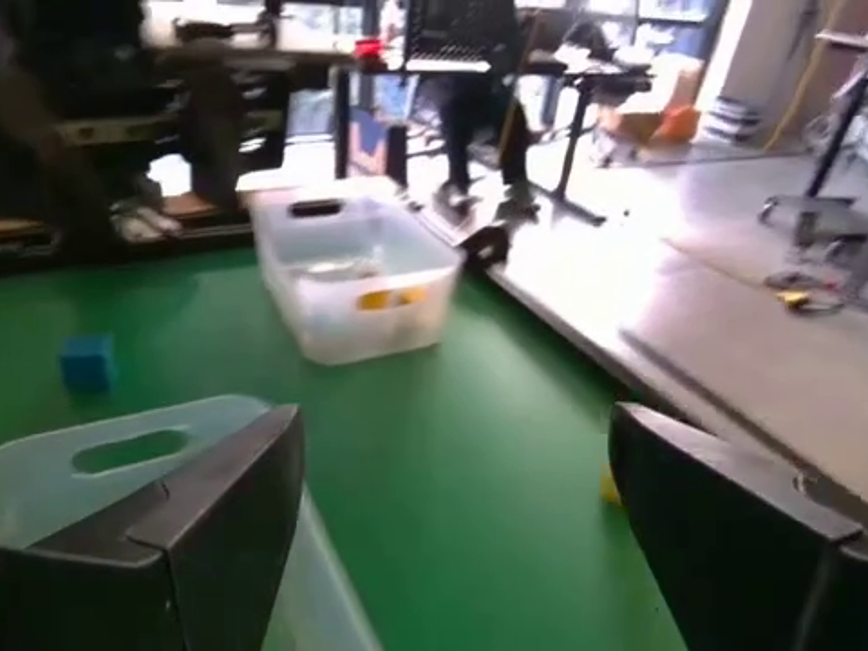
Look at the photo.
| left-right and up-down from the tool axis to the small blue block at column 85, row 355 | left: 24.0 cm, down: 10.7 cm |
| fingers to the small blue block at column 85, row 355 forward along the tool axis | 28.4 cm |
